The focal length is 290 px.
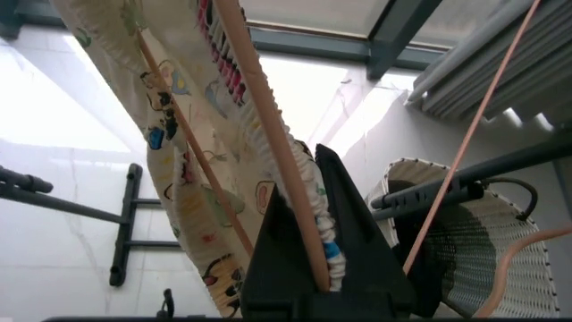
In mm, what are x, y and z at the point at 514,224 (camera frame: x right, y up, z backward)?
(614, -171, -768)

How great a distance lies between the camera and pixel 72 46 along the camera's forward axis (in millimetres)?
1155

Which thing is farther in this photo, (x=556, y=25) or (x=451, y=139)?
(x=451, y=139)

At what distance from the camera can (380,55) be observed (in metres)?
1.232

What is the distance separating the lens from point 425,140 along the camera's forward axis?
126.6 centimetres

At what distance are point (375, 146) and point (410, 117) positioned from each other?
0.741ft

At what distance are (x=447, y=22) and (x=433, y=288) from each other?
1091 mm

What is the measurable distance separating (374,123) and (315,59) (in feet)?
1.275

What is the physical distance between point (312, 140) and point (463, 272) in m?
0.696

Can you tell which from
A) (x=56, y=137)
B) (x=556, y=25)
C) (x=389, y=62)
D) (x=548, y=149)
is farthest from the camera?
(x=389, y=62)

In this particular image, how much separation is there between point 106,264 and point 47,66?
79.4cm

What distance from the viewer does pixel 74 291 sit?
0.939m

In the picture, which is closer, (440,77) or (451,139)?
(440,77)

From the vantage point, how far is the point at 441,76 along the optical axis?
3.660 ft

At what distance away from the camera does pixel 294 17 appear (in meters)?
1.201

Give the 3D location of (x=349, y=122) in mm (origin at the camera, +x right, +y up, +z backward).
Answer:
(276, 164, -1240)

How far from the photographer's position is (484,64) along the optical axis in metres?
0.983

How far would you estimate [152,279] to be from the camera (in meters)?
0.980

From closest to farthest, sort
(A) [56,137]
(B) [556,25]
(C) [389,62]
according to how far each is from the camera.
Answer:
(B) [556,25] → (A) [56,137] → (C) [389,62]

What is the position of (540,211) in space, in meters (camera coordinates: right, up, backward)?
(1.112, -0.221, -1.251)

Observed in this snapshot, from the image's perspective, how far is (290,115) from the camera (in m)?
1.213

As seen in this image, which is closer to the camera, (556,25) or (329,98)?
(556,25)

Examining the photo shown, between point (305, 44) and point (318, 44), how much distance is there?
0.060m
